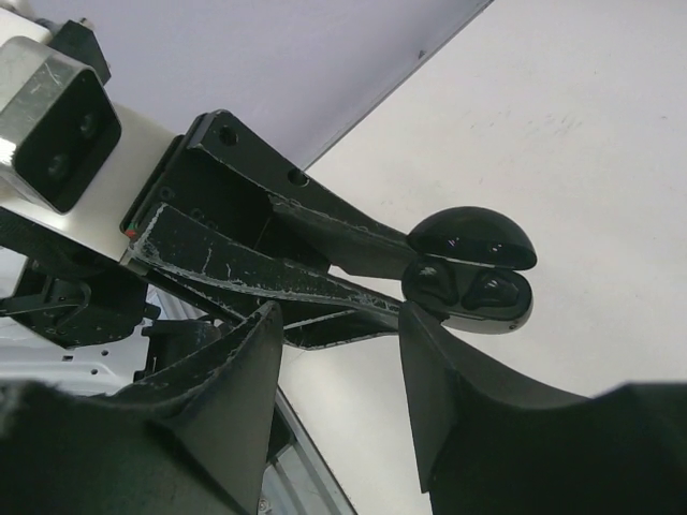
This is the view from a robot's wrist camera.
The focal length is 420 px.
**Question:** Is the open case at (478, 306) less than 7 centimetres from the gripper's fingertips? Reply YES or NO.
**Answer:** YES

